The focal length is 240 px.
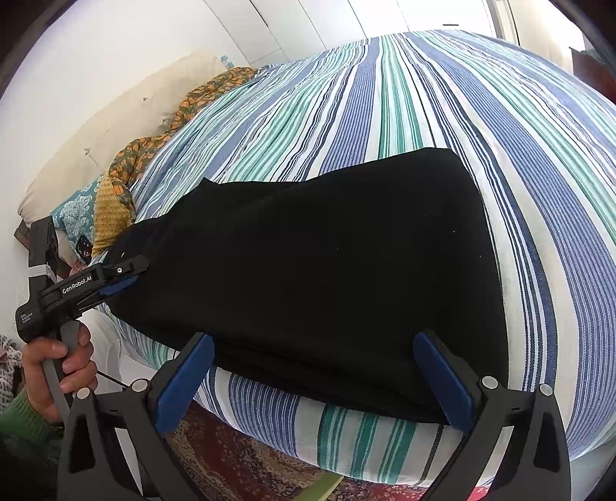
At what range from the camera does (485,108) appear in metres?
0.20

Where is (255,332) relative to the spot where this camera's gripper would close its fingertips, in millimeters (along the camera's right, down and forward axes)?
(-34, 4, 7)

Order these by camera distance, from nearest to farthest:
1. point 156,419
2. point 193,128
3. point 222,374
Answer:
point 156,419, point 222,374, point 193,128

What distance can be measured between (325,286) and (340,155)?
199mm

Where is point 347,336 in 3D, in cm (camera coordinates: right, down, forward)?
(1.9, 3.7, 11.8)

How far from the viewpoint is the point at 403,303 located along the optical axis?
0.12m

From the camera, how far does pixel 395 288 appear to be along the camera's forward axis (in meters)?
0.12

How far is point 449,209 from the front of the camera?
5.29 inches

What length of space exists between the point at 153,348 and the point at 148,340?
0.02 metres

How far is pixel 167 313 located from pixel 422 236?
211 mm

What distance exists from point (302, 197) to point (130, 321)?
240 mm

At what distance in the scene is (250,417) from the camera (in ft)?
0.42

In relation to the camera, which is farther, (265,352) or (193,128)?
(193,128)

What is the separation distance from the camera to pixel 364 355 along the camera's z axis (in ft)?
0.35

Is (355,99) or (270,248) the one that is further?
(355,99)

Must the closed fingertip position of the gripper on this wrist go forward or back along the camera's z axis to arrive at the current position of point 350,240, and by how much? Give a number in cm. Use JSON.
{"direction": "forward", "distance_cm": 2.3}

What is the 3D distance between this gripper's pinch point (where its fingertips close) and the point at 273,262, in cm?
6.1

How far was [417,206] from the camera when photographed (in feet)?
0.48

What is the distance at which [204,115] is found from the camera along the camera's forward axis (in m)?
0.77

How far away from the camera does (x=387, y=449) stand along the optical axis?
0.282ft

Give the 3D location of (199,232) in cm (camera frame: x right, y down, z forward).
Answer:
(-11.8, -3.4, 23.1)

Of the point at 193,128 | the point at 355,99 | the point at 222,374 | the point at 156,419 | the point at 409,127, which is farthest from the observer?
the point at 193,128

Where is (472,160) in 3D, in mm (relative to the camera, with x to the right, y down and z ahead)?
(152, -98, 169)

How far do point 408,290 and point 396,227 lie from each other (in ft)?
0.15

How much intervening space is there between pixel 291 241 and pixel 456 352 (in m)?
0.13

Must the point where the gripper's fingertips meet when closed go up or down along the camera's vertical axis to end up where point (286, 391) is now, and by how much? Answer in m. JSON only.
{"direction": "down", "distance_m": 0.033}

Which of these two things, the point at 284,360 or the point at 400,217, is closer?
the point at 284,360
